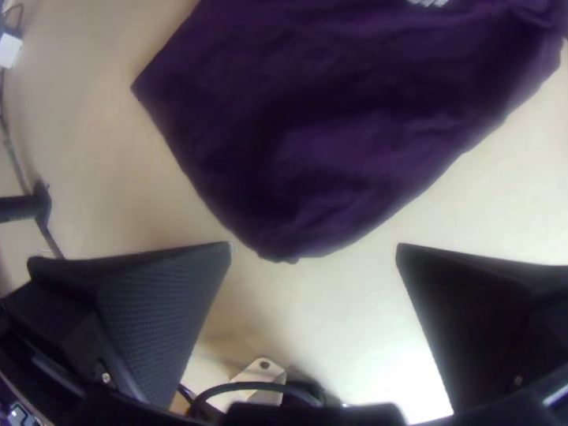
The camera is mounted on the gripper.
The camera's distance to point 289,120 comes out to 0.167 m.
The depth of the sleeve @ 291,181 is 0.163 m.
Along the camera's viewing axis, point 300,62 is 0.168 m out.
From the viewpoint of this photo, point 475,91 is 0.144 m away.
Between point 521,231 and the sleeve @ 291,181, the distance is 0.199 m.
